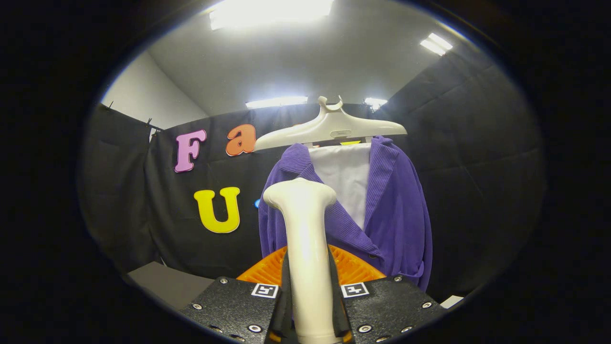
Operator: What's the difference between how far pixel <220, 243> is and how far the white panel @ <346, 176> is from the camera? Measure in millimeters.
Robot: around 455 mm
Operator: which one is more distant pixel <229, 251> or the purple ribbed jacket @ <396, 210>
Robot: pixel <229, 251>
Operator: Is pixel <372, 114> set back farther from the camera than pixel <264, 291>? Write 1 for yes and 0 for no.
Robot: 1
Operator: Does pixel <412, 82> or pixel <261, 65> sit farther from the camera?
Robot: pixel <261, 65>
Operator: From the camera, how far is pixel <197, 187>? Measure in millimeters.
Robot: around 807 mm
